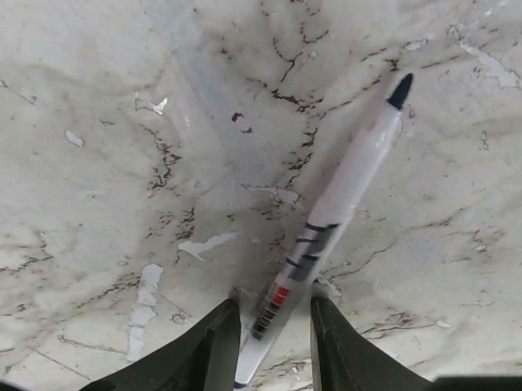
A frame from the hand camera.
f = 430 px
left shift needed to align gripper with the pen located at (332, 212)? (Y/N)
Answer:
N.
